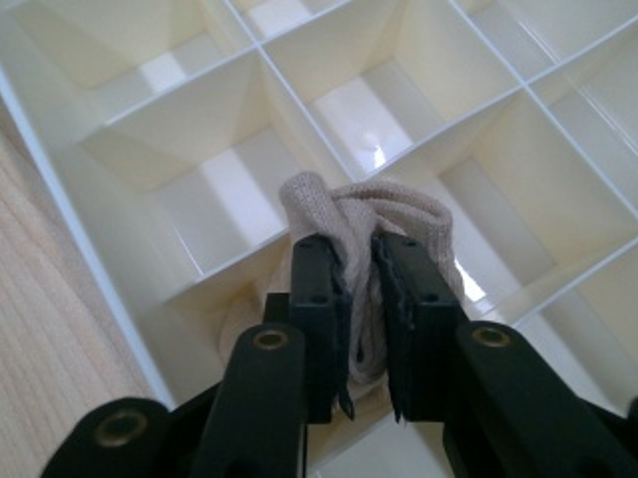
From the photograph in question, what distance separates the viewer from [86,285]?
16.8cm

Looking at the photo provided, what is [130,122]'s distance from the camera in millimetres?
135

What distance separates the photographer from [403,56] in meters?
0.19

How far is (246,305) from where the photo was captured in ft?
0.53

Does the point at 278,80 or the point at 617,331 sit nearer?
the point at 278,80

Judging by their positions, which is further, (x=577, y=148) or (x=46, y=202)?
(x=46, y=202)

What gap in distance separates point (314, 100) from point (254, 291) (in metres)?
0.09

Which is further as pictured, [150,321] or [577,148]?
[577,148]

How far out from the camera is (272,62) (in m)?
0.14

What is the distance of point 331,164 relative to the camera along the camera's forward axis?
5.42 inches

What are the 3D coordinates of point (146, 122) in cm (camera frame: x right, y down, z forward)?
(-5.6, -3.8, 14.0)

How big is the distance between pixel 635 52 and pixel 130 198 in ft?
0.65

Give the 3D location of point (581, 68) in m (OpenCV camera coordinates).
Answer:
(0.095, -0.062, 0.157)

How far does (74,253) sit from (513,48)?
0.681 ft

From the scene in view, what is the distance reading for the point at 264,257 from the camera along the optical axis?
12.4cm

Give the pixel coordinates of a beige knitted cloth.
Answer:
[363, 214]

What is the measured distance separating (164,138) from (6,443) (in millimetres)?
122

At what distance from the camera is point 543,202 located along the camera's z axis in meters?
0.16
